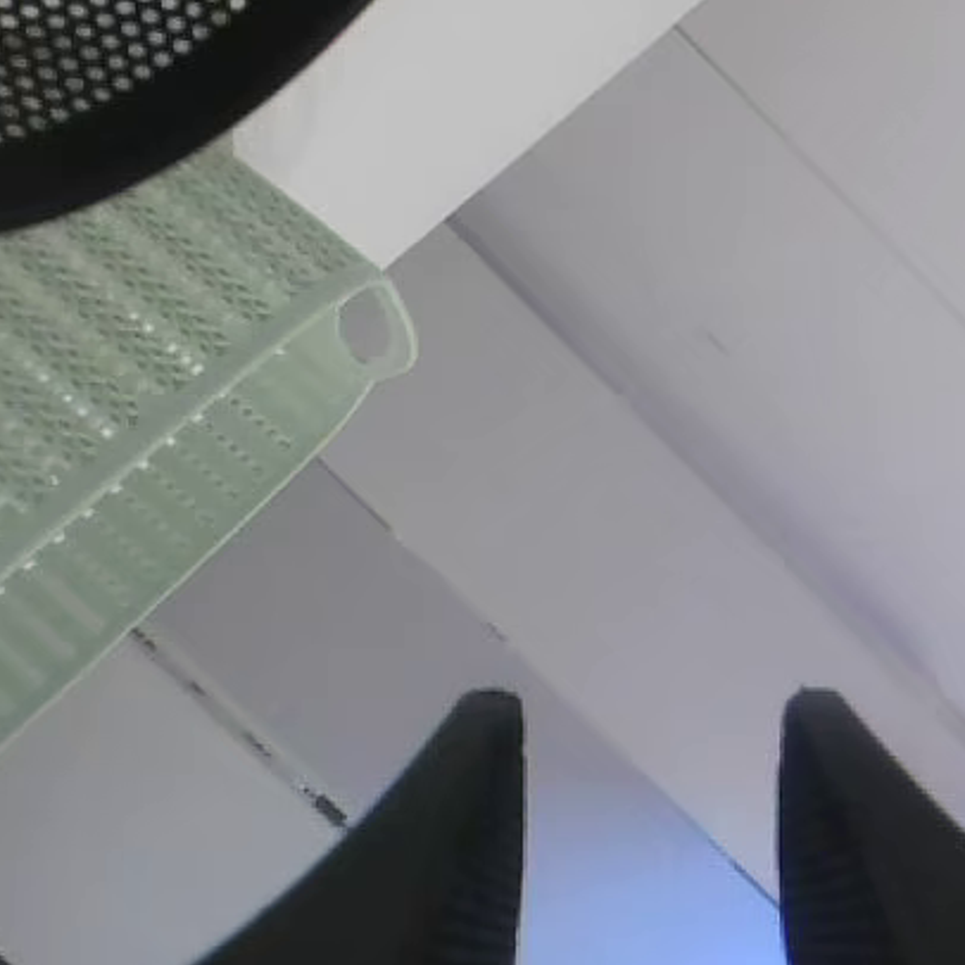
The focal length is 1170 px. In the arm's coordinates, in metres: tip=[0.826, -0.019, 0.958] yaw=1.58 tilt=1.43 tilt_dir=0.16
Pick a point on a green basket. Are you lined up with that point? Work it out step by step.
Green basket: at (101, 383)
Where the gripper would land if lowered vertically: (62, 236)
Gap right in the picture ~ -0.052 m (as if seen from straight overhead; perspective puts the point's pixel right of the landing spot)
Gap up in the picture ~ -0.117 m
Picture right, in the arm's axes = (cos(yaw), sin(yaw)) = (cos(1.58), sin(1.58)) = (-0.009, 1.000)
Picture up, in the arm's axes = (-sin(yaw), cos(yaw)) = (-1.000, -0.009)
Move = gap right * picture right + gap up * picture up = -0.052 * (-0.009, 1.000) + (-0.117) * (-1.000, -0.009) = (0.117, -0.051) m
New position = tip + move = (0.826, -0.019) + (0.117, -0.051) = (0.943, -0.070) m
Length of the move = sqrt(0.117**2 + (-0.051)**2) = 0.128 m
Lined up (within 0.02 m)? 0.128 >= 0.02, so no
